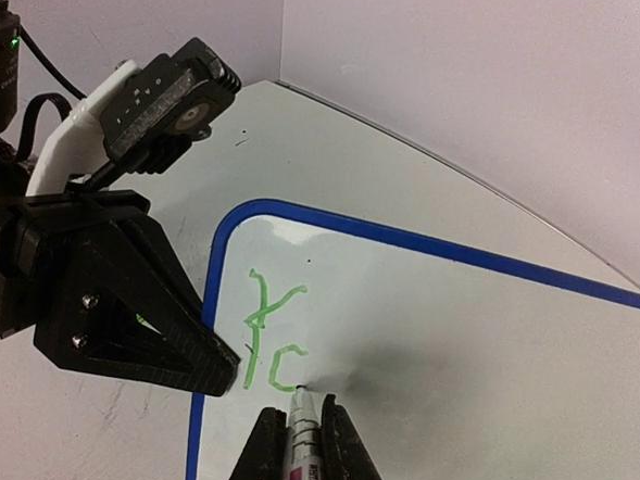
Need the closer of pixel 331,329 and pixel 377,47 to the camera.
Pixel 331,329.
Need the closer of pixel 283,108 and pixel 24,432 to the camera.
Pixel 24,432.
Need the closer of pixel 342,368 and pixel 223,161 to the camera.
Pixel 342,368.
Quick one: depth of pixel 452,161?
560 mm.
